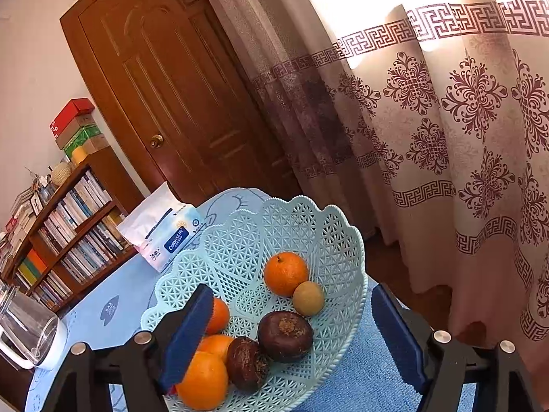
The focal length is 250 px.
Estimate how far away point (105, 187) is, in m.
0.96
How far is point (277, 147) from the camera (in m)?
1.29
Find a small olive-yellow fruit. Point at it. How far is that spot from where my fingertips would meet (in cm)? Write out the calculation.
Where the fingertips would meet: at (292, 290), depth ≈ 12.9 cm
Small olive-yellow fruit: at (308, 298), depth ≈ 18.7 cm
Ahead = object depth - fingertip depth = 18.7 - 12.9 = 5.8 cm
Right of the fingertips ≈ 1.3 cm
Down from the fingertips ≈ 2.3 cm
Total distance = √(ahead² + right² + down²) = √(5.8² + 1.3² + 2.3²) = 6.4 cm
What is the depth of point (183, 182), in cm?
127.3
